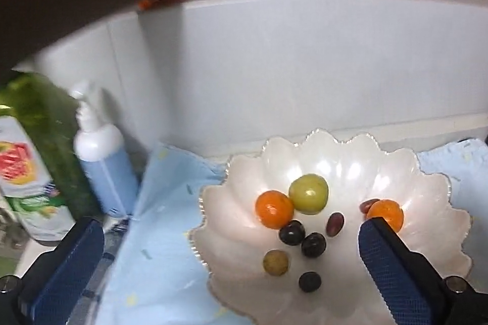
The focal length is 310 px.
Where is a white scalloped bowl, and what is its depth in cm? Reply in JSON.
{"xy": [427, 207], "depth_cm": 29.4}
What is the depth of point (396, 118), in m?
0.410
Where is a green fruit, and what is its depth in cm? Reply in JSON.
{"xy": [308, 192], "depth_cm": 33.9}
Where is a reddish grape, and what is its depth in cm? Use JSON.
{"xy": [335, 224], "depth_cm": 32.6}
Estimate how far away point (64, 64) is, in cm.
33.8
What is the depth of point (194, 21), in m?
0.326
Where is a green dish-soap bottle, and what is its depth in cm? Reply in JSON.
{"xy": [33, 151], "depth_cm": 27.4}
